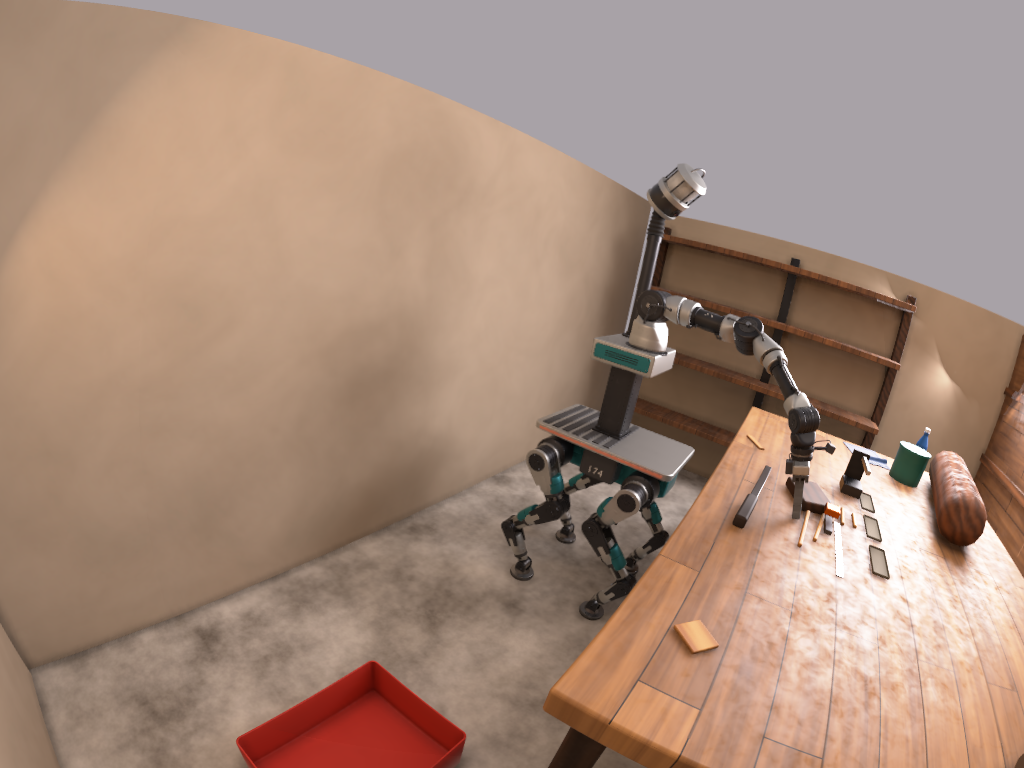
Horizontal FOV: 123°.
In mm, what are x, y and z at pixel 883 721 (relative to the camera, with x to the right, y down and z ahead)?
(620, 564, 474)

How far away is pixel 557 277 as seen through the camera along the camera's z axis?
2.553 metres

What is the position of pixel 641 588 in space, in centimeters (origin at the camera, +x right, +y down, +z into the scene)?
(24.3, 38.4, 81.5)

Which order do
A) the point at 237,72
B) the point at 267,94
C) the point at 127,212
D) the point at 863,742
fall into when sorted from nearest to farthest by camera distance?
the point at 863,742 → the point at 127,212 → the point at 237,72 → the point at 267,94

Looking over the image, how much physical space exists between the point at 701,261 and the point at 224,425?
2.861 meters

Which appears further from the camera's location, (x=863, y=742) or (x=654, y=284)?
(x=654, y=284)

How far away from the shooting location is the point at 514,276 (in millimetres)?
2225

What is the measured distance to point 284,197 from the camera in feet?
3.861

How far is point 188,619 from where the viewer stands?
1.218m

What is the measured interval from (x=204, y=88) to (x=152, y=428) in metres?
0.910

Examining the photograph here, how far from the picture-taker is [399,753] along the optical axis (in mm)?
1004

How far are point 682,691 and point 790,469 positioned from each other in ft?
2.582

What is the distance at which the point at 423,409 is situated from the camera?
6.548 feet

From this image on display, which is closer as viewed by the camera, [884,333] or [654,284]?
[884,333]

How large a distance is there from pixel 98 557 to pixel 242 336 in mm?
815

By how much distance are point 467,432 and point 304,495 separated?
3.041ft

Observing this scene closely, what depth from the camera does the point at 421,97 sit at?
1.420 metres

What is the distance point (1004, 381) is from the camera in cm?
180.2

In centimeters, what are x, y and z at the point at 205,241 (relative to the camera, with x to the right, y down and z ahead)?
(-80.4, -37.4, 102.9)

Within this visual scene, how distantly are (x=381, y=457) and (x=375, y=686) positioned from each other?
0.923m

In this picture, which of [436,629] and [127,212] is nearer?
[127,212]

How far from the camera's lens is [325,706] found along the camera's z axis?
1.031m

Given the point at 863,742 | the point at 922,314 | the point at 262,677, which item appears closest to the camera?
the point at 863,742
